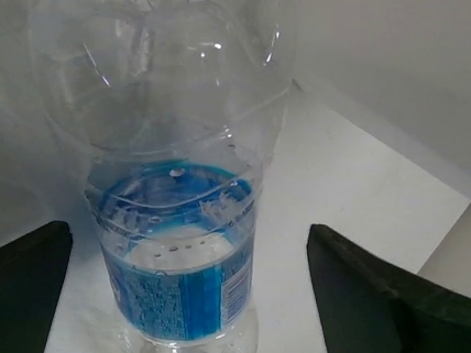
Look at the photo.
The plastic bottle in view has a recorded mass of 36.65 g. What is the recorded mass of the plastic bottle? The recorded mass of the plastic bottle is 36.65 g.
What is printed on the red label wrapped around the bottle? The label is blue, not red.
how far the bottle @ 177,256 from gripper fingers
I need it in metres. 0.015 meters
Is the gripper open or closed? The gripper is open.
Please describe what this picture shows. A clear plastic bottle with a blue label is seen on a pale surface between two dark gripper fingers.
